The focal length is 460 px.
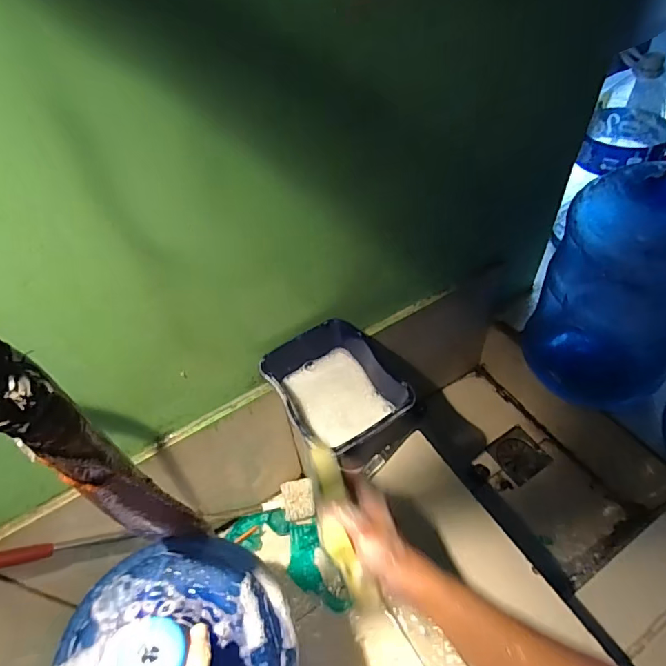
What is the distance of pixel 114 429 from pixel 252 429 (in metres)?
0.377

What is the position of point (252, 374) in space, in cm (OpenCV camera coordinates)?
(-12.8, 6.6, 72.9)

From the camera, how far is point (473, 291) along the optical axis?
3.169ft

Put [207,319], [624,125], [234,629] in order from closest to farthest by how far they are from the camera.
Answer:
[234,629], [207,319], [624,125]

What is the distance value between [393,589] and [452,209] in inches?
24.35

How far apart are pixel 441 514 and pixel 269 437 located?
0.500 metres

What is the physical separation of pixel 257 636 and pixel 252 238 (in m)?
0.449

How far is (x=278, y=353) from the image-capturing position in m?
0.717

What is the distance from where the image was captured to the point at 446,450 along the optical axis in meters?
0.996

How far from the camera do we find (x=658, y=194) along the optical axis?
2.087 feet

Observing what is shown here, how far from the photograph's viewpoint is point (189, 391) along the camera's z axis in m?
0.672

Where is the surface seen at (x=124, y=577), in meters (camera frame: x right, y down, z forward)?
(-0.233, 0.273, 0.512)

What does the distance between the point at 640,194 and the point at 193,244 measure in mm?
611

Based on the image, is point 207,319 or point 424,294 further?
point 424,294

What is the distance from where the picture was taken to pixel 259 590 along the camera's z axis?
52.0cm

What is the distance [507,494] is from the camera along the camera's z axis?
38.71 inches

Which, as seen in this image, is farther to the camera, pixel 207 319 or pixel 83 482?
pixel 207 319

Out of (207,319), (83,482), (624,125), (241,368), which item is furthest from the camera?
(624,125)

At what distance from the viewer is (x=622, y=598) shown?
26.04 inches

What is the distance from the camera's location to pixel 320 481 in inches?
19.29

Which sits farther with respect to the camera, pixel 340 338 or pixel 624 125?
pixel 624 125

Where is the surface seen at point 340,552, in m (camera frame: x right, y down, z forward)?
(0.007, 0.203, 0.425)

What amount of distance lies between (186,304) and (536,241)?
730mm
